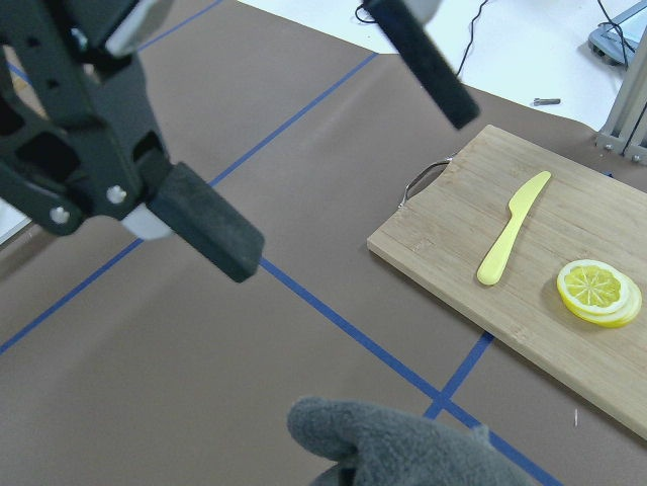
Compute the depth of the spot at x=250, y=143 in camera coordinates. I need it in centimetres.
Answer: 67.7
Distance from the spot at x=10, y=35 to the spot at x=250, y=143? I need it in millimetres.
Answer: 527
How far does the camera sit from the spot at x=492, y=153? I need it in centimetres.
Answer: 57.2
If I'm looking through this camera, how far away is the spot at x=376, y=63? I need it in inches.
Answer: 29.5
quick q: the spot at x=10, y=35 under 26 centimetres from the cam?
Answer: Yes.
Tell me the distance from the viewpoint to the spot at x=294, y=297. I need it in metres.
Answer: 0.511
